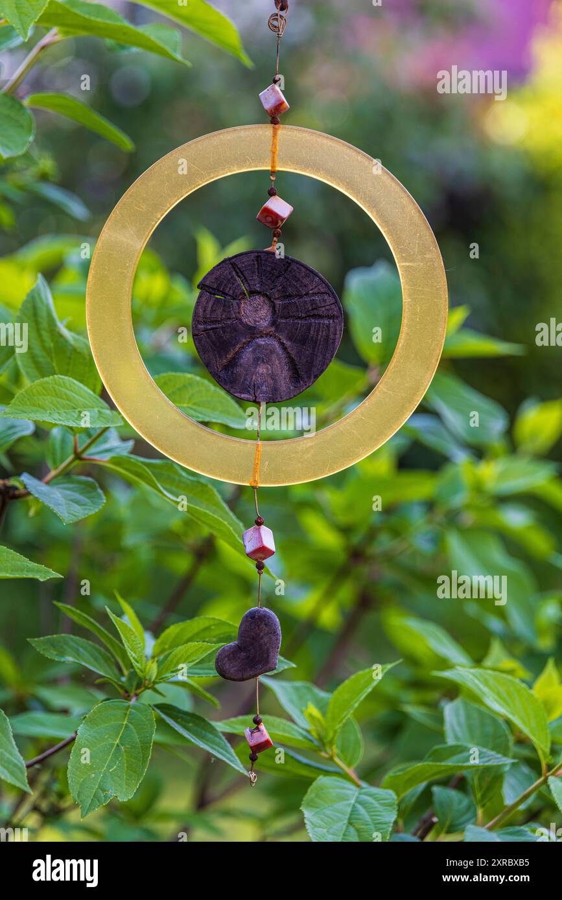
Input: Checking: how far is the wooden disc from my camera right now?
Output: 54.5 cm.
Input: Give the 3D distance separating the translucent yellow ring at (327, 171) and the wooden disc at (266, 326).
Output: 7.2 cm.
Input: distance from camera to the heart-shaped wooden pendant?
Output: 53.8 cm.
Input: Please give distance of the heart-shaped wooden pendant at (251, 647) from the spot at (121, 320).
Output: 15.4 cm.
Input: please estimate depth for the spot at (421, 292)
Output: 54.3 cm.
Input: How far off is the translucent yellow ring at (327, 171) from whoever took this picture?
Output: 54.0 cm.
Input: From where this photo was taken, how far away is the spot at (496, 686)?
Output: 58.7 cm.
